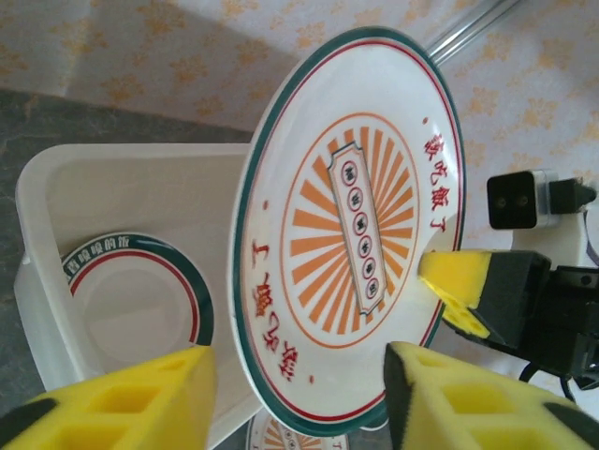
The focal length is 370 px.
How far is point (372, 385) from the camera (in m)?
0.186
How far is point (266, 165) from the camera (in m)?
0.121
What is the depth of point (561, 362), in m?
0.200
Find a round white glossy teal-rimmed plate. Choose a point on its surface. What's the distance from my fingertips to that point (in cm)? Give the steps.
Where the fingertips would meet: at (299, 362), depth ≈ 9.4 cm
Round white glossy teal-rimmed plate: at (352, 185), depth ≈ 17.0 cm
Ahead = object depth - fingertip depth = 17.0 - 9.4 = 7.6 cm
Right of the fingertips ≈ 2.5 cm
Down from the fingertips ≈ -5.3 cm
Distance = sqrt(ahead^2 + right^2 + down^2) = sqrt(7.6^2 + 2.5^2 + (-5.3)^2) = 9.6 cm
